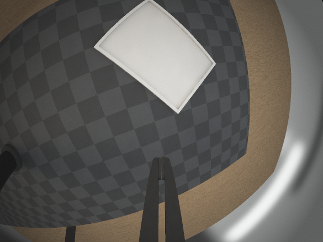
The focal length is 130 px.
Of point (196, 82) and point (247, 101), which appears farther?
point (247, 101)

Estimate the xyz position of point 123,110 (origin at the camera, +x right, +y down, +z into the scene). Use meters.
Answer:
(-0.084, -0.024, 0.278)

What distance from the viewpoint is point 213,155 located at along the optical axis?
1.381ft

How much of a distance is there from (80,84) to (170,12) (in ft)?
0.911

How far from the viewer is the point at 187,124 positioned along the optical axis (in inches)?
13.57

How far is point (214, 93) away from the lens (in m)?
0.348

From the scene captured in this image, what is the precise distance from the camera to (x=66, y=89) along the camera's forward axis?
0.719 feet

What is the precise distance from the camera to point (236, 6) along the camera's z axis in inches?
46.06

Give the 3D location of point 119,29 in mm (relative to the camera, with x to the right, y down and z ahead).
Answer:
(-90, -200, 218)

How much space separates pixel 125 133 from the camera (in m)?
0.294

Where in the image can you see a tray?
(158,53)

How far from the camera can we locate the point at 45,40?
0.536 feet

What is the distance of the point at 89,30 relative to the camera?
19.9cm

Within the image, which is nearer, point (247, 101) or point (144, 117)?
point (144, 117)

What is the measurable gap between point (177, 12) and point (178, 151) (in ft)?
1.265

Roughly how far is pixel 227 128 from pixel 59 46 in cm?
53.9

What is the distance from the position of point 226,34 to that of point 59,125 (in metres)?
0.533
